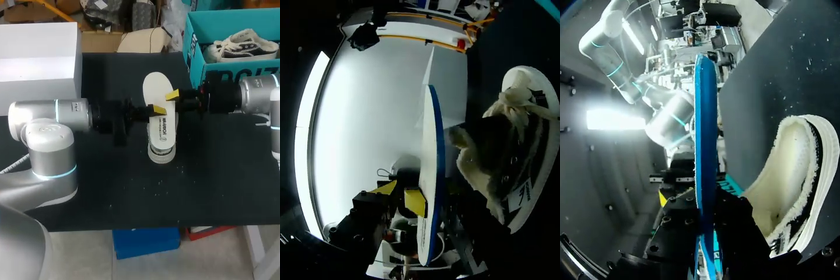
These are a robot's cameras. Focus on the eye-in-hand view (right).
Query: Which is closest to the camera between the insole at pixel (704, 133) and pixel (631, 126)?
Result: For the insole at pixel (704, 133) versus pixel (631, 126), closer to the camera is the insole at pixel (704, 133).
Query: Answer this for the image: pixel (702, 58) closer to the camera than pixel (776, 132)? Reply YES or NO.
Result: YES
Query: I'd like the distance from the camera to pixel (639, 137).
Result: By my estimate, pixel (639, 137) is 3.863 m from the camera.
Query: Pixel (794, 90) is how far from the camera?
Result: The camera sees pixel (794, 90) at a depth of 0.126 m.
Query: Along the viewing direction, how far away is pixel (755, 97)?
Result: Looking through the camera, pixel (755, 97) is about 0.250 m away.
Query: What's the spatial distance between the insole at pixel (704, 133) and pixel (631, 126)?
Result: The distance from the insole at pixel (704, 133) to pixel (631, 126) is 3.350 m.
